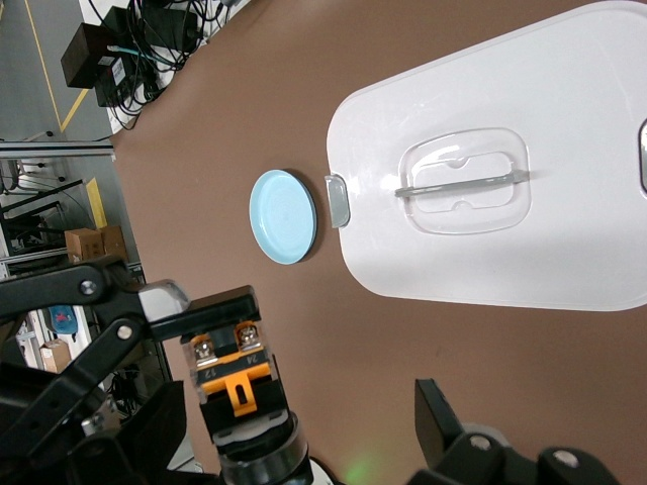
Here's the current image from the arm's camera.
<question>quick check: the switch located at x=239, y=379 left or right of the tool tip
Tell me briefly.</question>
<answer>Confirmed: left.</answer>
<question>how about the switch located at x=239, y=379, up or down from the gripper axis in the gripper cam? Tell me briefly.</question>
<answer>Should be up.</answer>
